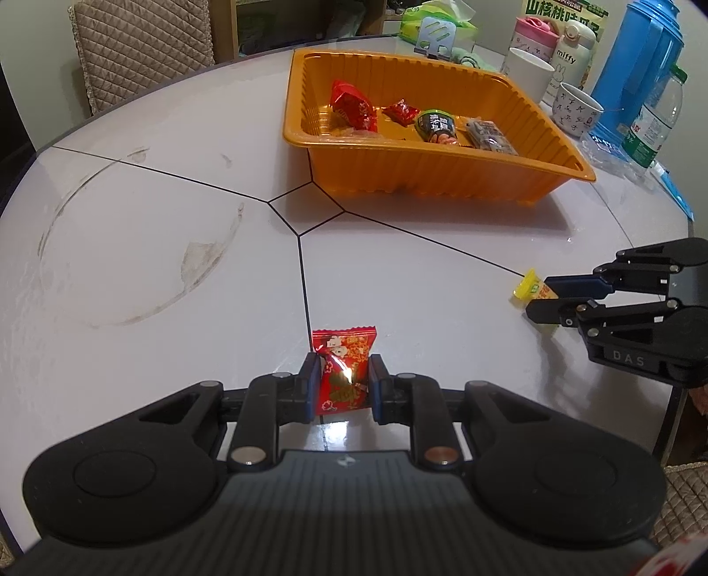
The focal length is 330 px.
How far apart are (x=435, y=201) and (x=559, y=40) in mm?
492

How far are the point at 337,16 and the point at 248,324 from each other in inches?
55.16

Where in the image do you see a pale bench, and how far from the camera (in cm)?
(155, 177), 27.0 cm

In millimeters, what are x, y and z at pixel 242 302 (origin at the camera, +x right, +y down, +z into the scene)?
(-68, 15, 209)

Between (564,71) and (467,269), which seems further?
(564,71)

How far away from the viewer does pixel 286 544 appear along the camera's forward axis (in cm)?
3.8

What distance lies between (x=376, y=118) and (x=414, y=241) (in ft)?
0.57

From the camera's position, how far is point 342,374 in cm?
14.9

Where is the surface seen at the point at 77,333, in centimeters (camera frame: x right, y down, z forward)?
(-19.7, 3.9, 18.0)

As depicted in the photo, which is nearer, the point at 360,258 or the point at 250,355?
the point at 250,355

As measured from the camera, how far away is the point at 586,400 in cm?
18.7

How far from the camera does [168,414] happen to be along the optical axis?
7.8 centimetres

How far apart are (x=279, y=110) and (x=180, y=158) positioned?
13.1 centimetres

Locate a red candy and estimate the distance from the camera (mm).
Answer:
[343,368], 151 mm

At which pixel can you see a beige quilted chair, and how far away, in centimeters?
(142, 49), 66.4 centimeters

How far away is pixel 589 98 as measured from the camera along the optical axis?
0.39 meters

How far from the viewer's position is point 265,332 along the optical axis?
0.20m

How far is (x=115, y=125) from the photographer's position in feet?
1.07

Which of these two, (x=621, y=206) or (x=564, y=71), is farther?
(x=564, y=71)

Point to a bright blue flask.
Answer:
[637,71]

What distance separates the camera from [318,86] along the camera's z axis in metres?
0.33
